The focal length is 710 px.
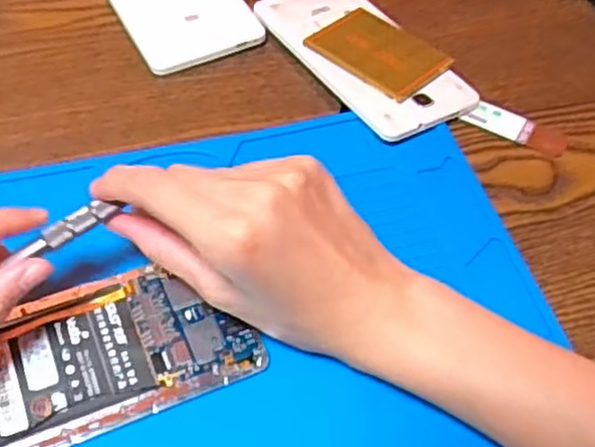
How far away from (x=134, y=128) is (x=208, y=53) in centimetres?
7.2

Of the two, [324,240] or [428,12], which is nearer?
[324,240]

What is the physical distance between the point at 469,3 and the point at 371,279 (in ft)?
0.901

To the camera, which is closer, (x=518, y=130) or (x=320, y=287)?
(x=320, y=287)

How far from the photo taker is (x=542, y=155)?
15.74 inches

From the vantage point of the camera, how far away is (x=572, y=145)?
40.5 cm

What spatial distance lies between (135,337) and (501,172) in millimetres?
214

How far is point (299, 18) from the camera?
1.478 ft

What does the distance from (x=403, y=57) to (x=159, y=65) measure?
0.146 metres

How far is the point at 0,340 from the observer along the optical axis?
12.04 inches

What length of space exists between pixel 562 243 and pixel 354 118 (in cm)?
13.0

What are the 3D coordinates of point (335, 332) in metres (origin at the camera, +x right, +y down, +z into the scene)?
(0.015, 0.044, 0.285)

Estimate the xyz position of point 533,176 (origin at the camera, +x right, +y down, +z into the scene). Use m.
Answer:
(0.128, -0.026, 0.389)

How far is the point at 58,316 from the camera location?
1.032ft

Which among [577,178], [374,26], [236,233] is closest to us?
[236,233]

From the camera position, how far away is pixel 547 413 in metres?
0.263

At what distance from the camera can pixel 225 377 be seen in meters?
0.300

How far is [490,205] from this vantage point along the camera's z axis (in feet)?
1.219

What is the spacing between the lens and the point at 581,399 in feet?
0.861

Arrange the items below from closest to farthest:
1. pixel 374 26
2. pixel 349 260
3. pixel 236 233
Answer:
pixel 236 233 → pixel 349 260 → pixel 374 26

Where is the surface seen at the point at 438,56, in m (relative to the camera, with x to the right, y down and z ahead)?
(0.085, -0.100, 0.430)

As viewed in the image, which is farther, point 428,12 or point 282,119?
point 428,12

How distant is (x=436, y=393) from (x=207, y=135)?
0.643 ft
